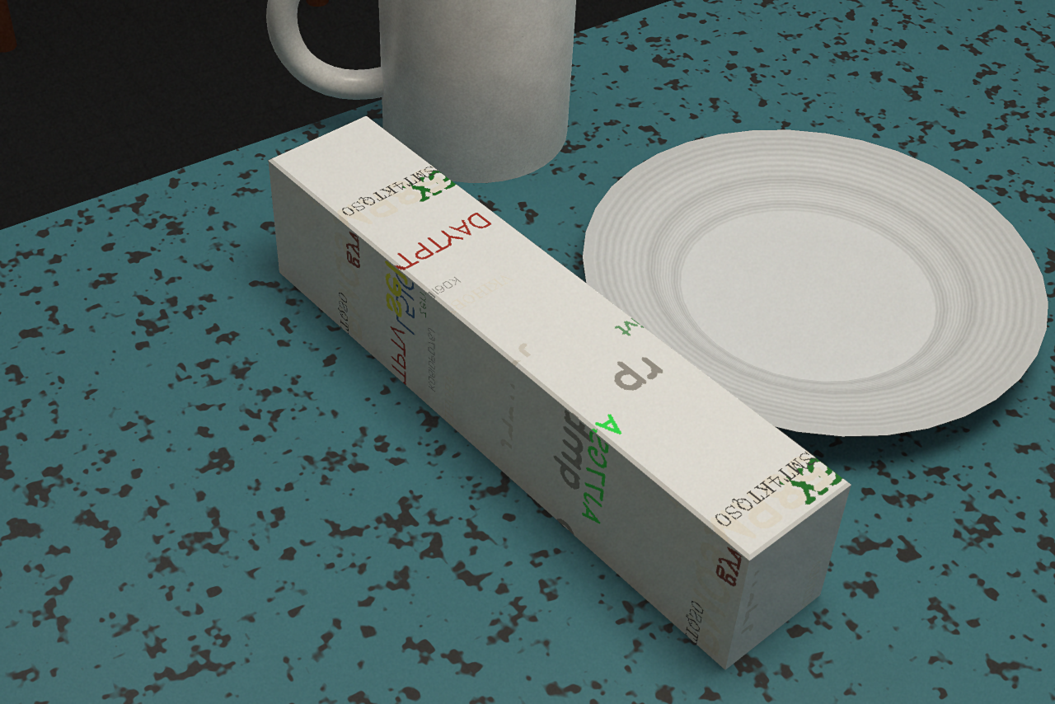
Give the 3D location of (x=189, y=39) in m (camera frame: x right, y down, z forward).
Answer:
(-0.409, -0.378, 1.857)

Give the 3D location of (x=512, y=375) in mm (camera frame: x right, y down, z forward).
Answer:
(-4, 6, 397)

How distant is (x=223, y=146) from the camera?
1.706 m

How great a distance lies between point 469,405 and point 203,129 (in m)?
1.375

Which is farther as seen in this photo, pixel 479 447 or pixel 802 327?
pixel 802 327

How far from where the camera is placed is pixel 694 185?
0.505m

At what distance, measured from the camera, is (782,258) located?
491mm

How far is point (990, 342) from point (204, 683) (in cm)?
24.5

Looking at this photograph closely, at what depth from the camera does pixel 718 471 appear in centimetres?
36.9

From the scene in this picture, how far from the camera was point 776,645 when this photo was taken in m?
0.389

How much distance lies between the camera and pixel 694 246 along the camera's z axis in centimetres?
49.4

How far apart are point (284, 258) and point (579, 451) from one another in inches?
5.28

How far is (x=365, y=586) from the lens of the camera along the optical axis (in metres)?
0.397

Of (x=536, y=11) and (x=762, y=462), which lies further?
(x=536, y=11)

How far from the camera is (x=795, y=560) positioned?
0.372 meters

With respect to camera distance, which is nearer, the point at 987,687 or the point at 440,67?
the point at 987,687

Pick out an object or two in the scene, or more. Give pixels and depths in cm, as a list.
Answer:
- plate [822,279]: 48.4 cm

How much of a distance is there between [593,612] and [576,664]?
0.016 metres
